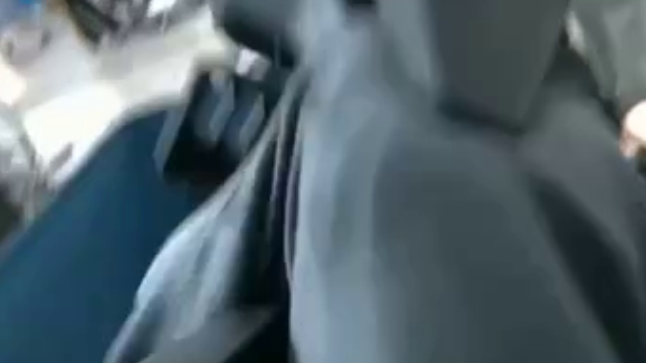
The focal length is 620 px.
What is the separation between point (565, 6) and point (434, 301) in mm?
46

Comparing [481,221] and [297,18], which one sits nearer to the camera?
[481,221]

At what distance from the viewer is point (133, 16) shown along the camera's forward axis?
17.792ft

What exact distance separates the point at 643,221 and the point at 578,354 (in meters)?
0.026

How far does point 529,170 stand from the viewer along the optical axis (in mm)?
72

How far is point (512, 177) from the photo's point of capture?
7.1 centimetres

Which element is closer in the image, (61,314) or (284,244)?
(284,244)

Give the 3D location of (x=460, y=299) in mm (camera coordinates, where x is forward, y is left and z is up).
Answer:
(67, -15, -13)

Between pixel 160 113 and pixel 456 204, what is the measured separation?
507 millimetres

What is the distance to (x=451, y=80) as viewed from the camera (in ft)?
0.228

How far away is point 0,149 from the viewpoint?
391.5 cm

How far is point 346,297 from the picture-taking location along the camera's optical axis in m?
0.073

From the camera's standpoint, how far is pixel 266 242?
0.095 metres

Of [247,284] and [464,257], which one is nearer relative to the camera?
[464,257]

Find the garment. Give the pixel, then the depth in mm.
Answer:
(462, 286), 67 mm

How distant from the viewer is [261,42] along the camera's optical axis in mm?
141

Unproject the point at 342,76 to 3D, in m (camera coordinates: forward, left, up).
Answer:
(0.087, -0.003, 0.014)
